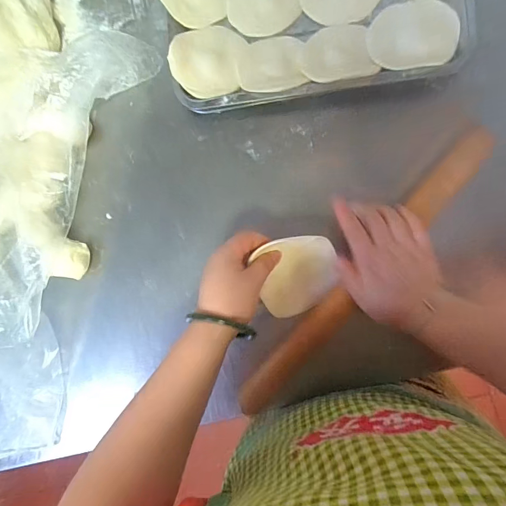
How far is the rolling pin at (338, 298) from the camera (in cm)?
39.0
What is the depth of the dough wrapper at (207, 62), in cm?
43.8
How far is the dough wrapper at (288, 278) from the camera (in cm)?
38.4
